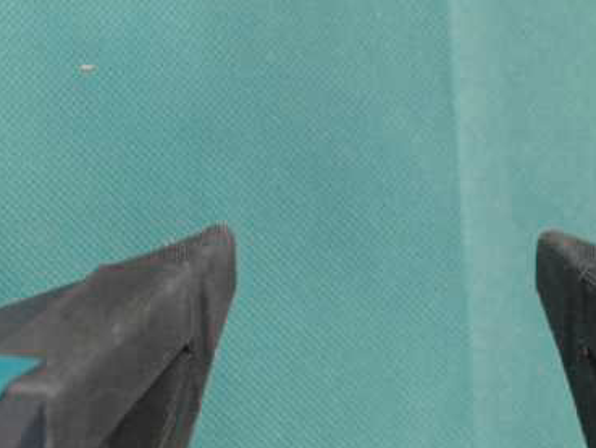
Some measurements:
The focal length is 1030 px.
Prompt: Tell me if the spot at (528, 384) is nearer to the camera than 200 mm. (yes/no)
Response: No

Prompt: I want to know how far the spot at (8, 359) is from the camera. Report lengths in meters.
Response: ~0.100 m

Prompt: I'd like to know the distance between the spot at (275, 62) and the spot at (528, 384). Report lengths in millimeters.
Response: ~96 mm

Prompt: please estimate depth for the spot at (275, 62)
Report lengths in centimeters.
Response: ~24.3 cm

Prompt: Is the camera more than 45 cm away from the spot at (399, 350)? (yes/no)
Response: No

